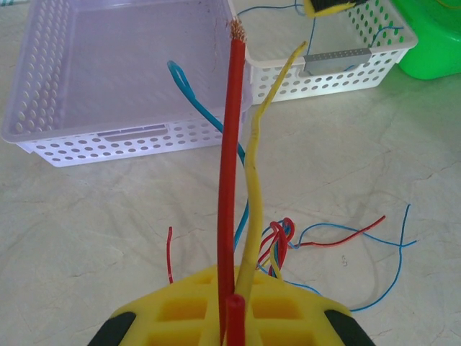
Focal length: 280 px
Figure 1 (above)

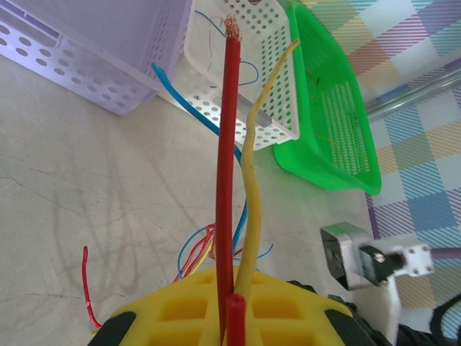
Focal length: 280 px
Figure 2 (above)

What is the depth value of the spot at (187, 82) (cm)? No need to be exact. 32 centimeters.
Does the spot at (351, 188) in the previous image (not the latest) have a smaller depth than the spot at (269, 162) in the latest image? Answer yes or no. Yes.
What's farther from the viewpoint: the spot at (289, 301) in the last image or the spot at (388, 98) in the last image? The spot at (388, 98) in the last image.
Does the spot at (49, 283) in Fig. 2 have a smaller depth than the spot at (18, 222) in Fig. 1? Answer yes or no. Yes.
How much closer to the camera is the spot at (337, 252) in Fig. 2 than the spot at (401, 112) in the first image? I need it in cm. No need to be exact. 18 centimeters.
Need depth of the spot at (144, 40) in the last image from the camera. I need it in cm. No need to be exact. 37 centimeters.
